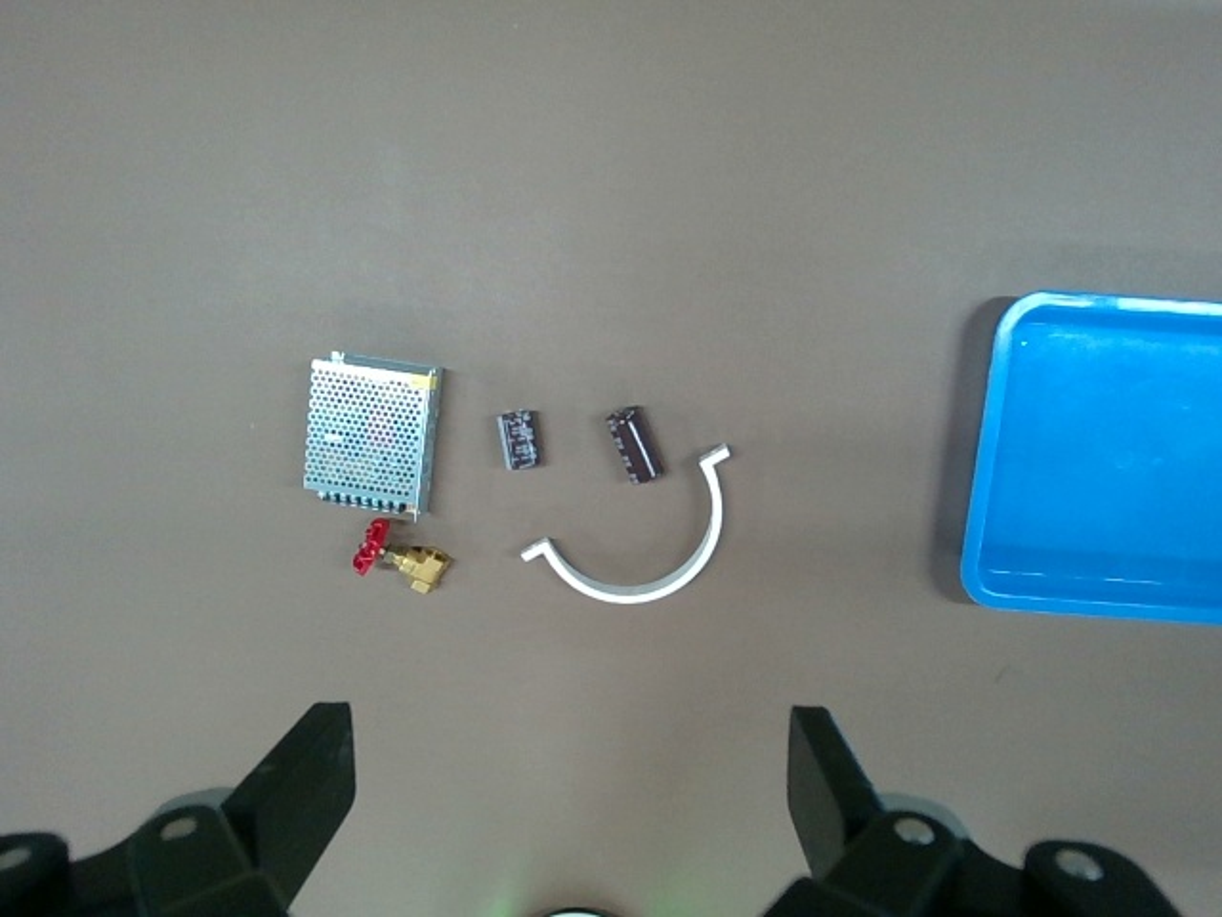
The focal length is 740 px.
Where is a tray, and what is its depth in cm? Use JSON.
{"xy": [1096, 488], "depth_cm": 63.0}
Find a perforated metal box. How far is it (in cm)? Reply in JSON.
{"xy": [371, 428], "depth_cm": 61.4}
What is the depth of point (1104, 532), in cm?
63.6
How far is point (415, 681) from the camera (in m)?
0.686
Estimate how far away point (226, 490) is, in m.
0.662
